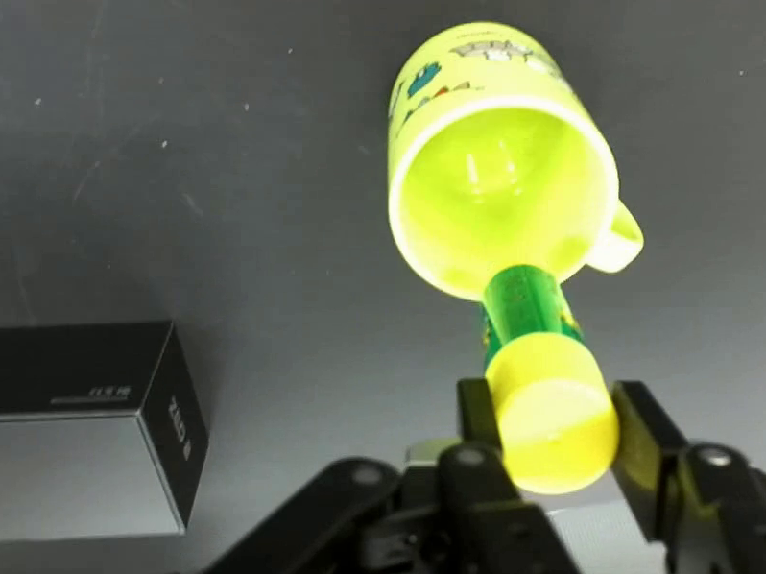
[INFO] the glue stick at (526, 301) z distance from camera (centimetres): 19
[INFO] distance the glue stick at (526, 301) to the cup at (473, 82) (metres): 0.10
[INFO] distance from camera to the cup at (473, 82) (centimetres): 25
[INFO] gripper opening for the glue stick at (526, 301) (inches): 1
